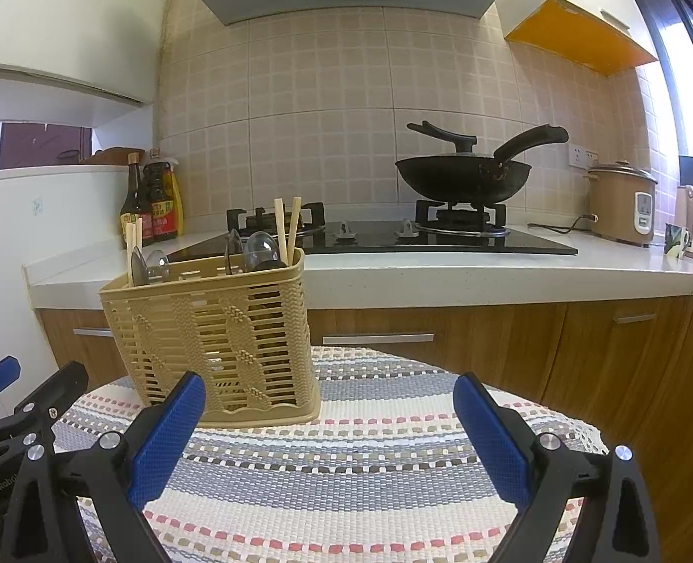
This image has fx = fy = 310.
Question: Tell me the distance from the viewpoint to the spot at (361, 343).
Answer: Around 38.6 cm

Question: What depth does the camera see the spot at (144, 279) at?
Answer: Around 25.4 cm

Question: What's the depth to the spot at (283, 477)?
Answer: Around 19.6 cm

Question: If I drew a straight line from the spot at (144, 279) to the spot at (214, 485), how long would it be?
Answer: Around 20.1 cm

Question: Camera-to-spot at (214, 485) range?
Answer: Around 18.3 cm

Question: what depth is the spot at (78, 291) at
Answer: Around 37.2 cm

